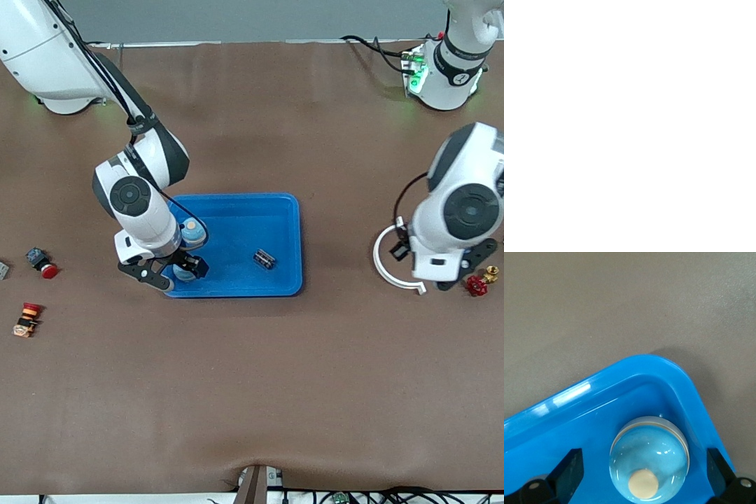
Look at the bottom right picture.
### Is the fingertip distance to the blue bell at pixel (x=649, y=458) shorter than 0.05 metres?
Yep.

